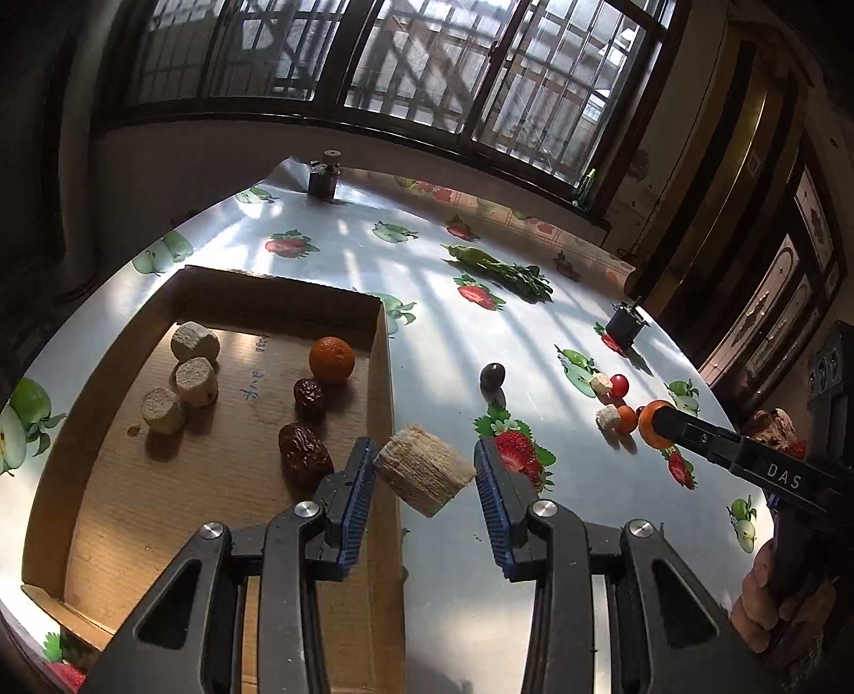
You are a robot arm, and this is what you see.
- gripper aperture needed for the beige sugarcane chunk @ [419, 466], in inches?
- 1.2 in
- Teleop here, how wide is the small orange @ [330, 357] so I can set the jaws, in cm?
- 3.4 cm
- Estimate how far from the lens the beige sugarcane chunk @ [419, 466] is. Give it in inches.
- 4.4 in
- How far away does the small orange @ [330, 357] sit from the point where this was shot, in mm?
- 227 mm
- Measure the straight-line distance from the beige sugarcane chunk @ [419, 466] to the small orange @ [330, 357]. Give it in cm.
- 13.7 cm
